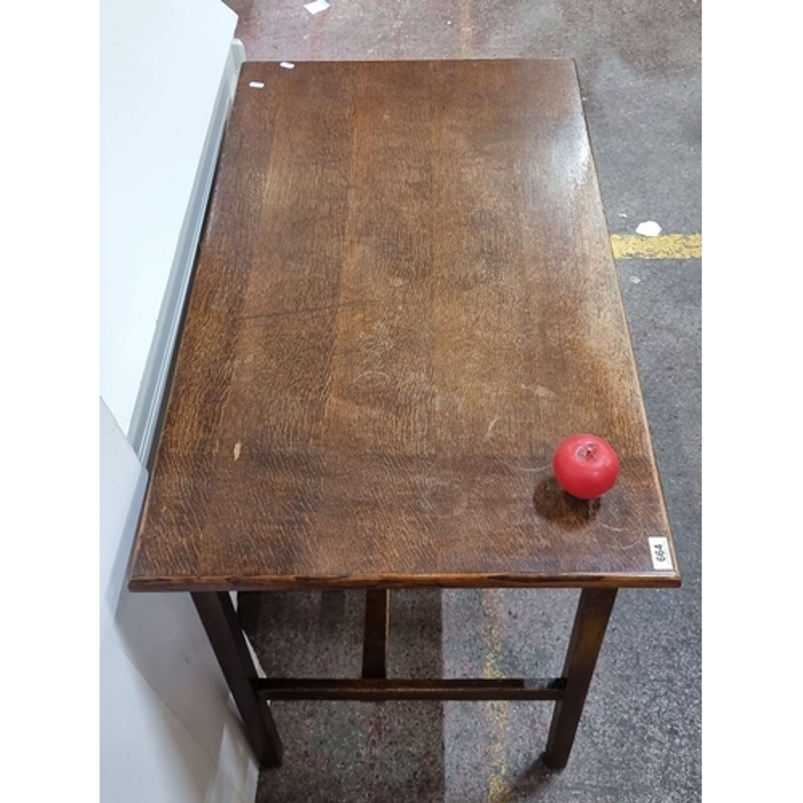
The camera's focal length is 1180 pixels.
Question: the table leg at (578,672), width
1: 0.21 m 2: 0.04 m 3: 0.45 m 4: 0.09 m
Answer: 2: 0.04 m

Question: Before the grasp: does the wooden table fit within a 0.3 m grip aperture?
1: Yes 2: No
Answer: 2: No

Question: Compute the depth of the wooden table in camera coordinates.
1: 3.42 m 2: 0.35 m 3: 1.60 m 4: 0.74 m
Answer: 3: 1.60 m

